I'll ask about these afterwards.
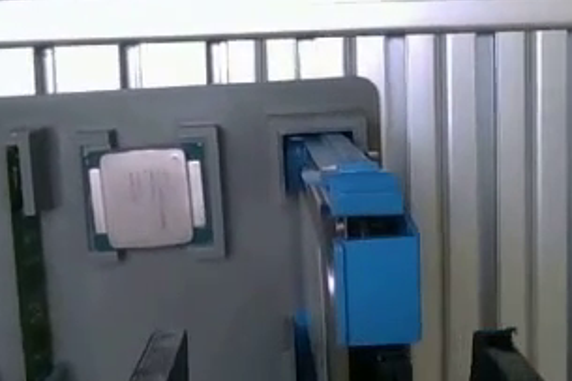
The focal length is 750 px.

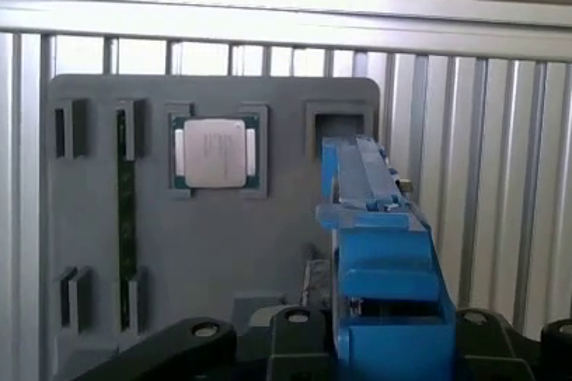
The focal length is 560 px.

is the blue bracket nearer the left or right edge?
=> right
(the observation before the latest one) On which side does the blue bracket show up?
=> right
